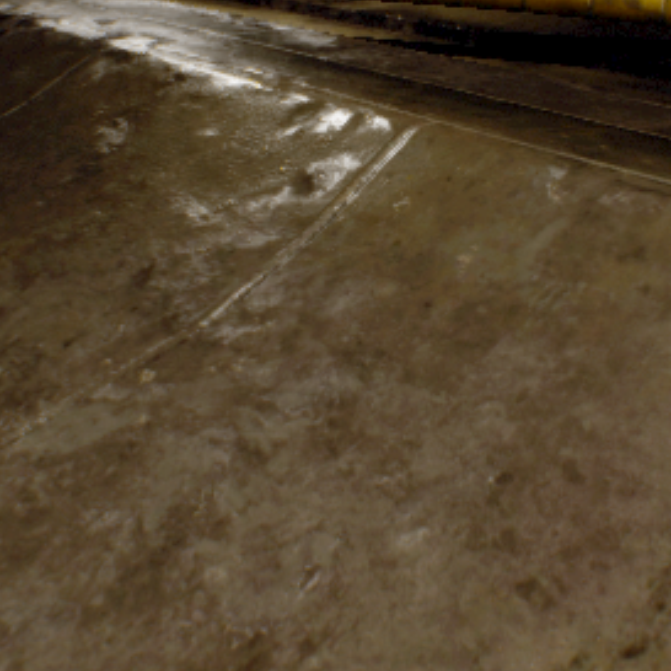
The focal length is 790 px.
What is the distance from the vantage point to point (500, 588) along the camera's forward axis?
978 mm

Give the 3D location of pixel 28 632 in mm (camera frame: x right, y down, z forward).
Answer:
(-331, 308, 991)

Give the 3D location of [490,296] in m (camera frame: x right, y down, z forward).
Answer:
(0.26, -0.07, 1.31)

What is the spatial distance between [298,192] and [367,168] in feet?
0.51

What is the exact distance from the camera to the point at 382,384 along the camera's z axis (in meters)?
1.25

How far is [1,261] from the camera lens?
170cm

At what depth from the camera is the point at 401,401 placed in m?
1.22

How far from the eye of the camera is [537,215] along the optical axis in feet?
4.52

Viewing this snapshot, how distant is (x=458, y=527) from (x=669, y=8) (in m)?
4.69

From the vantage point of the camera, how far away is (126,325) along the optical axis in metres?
1.47

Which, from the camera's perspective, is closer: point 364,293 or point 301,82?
point 364,293

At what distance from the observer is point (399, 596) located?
0.99 m

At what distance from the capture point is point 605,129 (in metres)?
1.70

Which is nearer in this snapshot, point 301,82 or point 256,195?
point 256,195

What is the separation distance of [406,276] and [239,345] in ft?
1.02

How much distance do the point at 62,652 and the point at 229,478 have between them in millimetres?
279

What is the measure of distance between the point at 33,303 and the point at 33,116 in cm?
93

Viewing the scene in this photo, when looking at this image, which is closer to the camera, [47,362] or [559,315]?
[559,315]

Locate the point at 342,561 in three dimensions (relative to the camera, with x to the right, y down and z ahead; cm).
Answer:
(1, 26, 103)

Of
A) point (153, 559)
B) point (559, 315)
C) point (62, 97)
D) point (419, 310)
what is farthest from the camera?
point (62, 97)

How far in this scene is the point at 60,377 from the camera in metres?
1.37

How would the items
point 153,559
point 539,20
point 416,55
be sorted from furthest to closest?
point 539,20
point 416,55
point 153,559

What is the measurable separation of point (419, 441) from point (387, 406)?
8 centimetres
